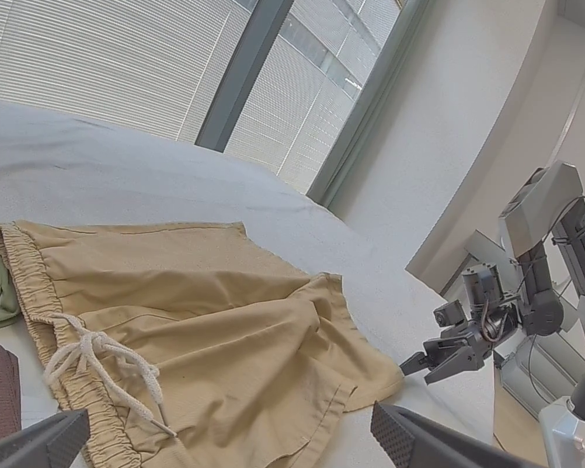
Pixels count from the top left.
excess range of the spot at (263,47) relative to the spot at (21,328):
109 centimeters
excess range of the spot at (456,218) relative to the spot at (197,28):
116 centimeters
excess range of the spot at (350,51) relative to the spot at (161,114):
51 centimeters
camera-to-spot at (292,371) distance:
32 centimeters
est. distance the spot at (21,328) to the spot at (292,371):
28 centimeters
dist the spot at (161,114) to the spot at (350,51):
122 centimeters
